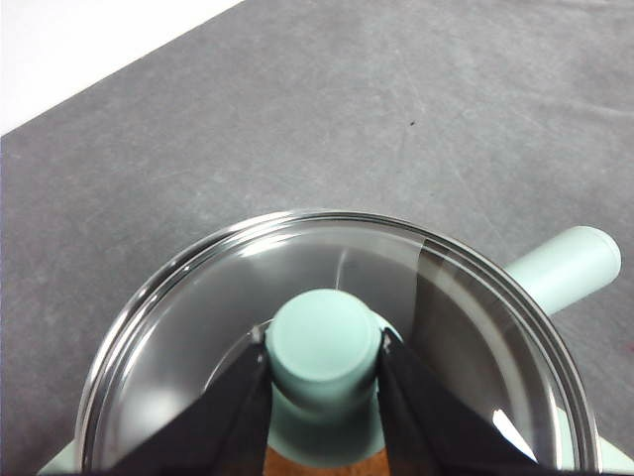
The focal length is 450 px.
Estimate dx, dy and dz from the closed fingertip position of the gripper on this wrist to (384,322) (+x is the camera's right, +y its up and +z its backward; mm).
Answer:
(17, 4, -14)

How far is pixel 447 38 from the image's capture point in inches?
20.24

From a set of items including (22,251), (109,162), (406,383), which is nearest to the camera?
(406,383)

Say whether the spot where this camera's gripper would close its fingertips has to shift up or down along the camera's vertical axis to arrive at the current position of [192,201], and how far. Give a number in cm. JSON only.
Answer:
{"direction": "up", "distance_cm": 6.0}

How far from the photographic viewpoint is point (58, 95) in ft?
1.454

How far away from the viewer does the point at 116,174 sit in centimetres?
39.4

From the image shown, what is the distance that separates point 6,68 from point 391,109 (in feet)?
1.152

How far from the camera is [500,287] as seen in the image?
16.7cm

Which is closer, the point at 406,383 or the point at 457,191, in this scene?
the point at 406,383

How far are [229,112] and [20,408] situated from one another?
0.969ft

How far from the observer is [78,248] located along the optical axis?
0.352 metres

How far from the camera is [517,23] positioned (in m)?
0.532

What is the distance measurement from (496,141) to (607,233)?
0.124 m

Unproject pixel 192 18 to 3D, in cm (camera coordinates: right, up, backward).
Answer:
(-15.0, 25.0, -51.5)

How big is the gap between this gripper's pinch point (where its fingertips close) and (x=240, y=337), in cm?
6.2

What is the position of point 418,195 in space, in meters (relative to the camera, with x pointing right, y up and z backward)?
(0.081, 0.036, -0.386)

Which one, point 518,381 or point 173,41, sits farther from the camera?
point 173,41

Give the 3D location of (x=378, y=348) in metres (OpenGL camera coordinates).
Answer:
(0.013, -0.027, -0.111)

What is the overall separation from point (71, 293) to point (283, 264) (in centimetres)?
22.3

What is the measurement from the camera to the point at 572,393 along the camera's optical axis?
0.144 m

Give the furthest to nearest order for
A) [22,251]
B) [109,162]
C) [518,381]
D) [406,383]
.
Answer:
[109,162]
[22,251]
[518,381]
[406,383]

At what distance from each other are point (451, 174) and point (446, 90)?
114 mm

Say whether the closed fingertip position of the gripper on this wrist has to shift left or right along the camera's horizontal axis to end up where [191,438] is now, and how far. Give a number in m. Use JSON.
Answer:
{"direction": "left", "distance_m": 0.023}

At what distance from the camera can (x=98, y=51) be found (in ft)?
1.481

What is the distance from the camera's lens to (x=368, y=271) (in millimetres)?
185

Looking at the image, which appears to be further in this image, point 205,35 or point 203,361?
point 205,35
